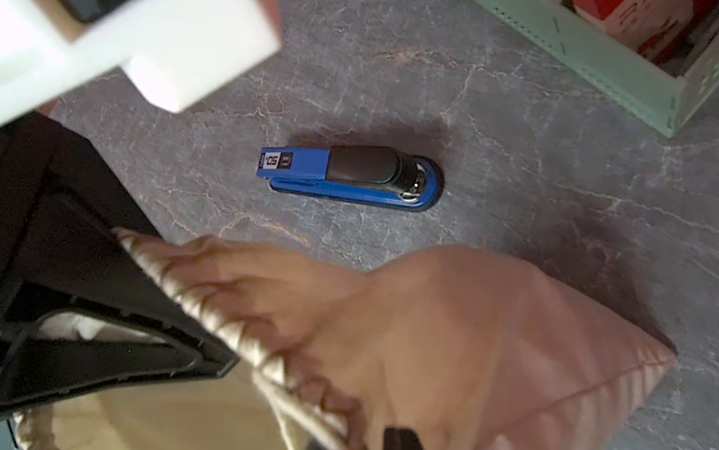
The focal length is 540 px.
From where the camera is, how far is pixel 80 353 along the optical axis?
0.157m

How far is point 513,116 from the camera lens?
0.395 meters

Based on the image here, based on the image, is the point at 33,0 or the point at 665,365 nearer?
the point at 33,0

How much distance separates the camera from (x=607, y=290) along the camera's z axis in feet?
1.165

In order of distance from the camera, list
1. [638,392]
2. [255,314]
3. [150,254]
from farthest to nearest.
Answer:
1. [638,392]
2. [150,254]
3. [255,314]

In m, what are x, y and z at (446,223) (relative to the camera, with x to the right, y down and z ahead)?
(0.066, -0.003, 0.408)

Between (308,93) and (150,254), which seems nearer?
(150,254)

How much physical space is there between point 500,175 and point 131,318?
0.306 m

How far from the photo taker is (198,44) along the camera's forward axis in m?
0.092

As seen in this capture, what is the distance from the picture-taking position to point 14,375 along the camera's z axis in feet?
0.484

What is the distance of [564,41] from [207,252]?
0.294m

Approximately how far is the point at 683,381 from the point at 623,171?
12.3 centimetres

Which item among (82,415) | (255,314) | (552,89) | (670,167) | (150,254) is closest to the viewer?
(255,314)

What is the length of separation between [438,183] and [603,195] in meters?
0.114

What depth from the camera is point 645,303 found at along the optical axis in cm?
34.5

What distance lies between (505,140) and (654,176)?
0.100 metres

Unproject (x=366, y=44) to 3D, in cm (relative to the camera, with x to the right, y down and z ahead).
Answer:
(0.6, -15.0, 46.1)

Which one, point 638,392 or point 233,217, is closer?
point 638,392

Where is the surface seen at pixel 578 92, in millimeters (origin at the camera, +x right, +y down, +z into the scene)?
(156, -89, 376)

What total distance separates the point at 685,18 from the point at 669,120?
6.3cm

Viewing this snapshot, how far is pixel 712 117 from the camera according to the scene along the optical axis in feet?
1.109

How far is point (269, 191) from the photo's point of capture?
0.486 metres

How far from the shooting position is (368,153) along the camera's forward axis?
1.253 ft
